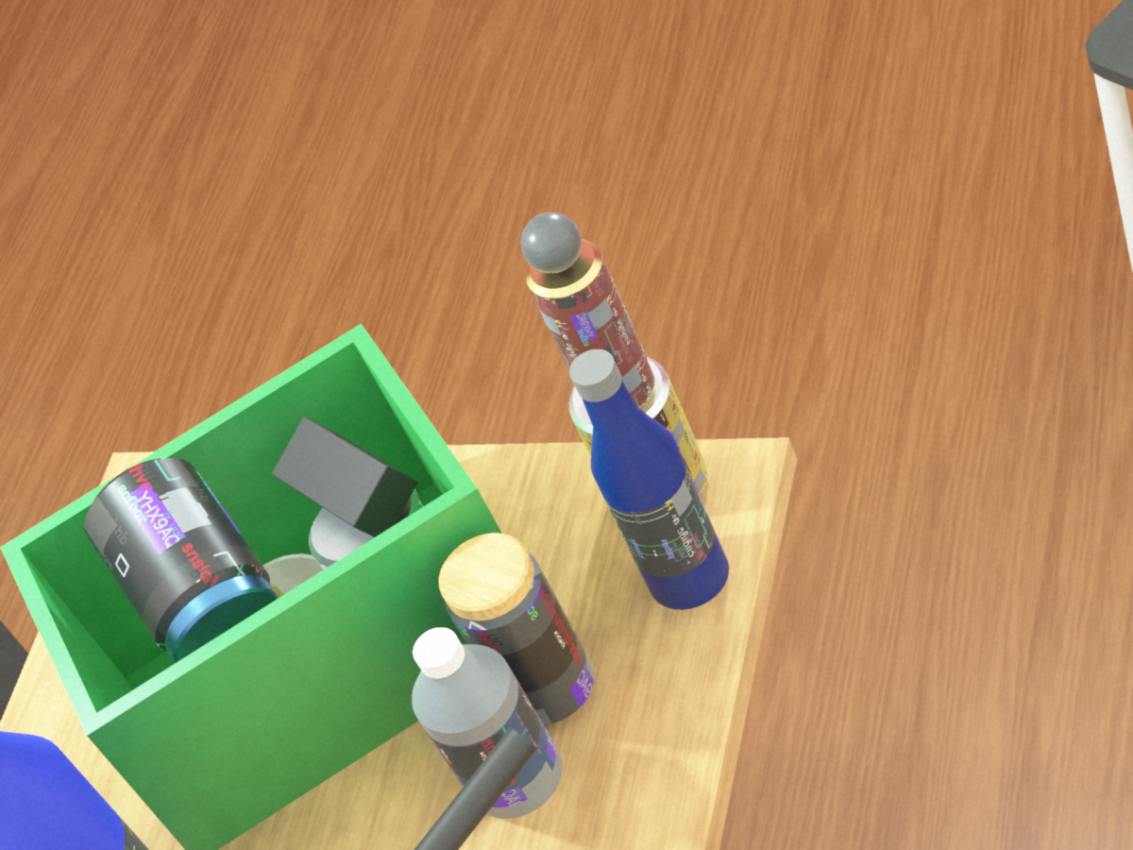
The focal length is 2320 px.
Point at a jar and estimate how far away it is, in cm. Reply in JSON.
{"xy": [176, 554], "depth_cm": 153.6}
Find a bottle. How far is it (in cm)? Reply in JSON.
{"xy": [480, 715], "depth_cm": 148.6}
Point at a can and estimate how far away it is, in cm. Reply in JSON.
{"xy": [592, 317], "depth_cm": 154.1}
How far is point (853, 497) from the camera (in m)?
2.734
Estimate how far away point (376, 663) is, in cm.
159.0
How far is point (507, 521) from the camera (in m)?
1.738
